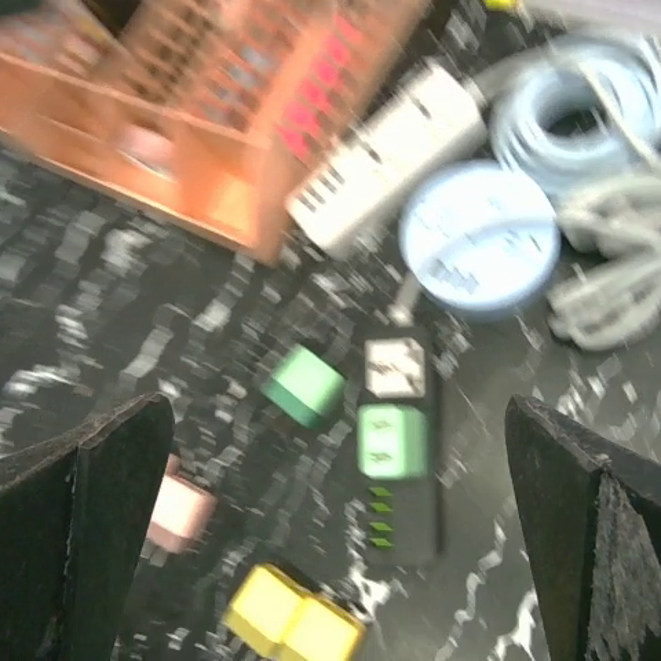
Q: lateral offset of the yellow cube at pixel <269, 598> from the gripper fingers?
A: Left: 5.6 centimetres.
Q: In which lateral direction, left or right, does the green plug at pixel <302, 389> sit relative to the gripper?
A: Left.
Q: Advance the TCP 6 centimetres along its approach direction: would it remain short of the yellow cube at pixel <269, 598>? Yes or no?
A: No.
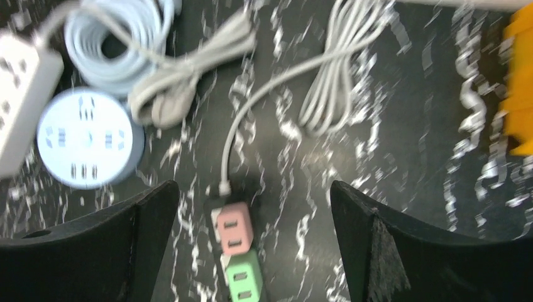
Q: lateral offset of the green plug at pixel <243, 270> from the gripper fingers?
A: Left: 1.4 centimetres.
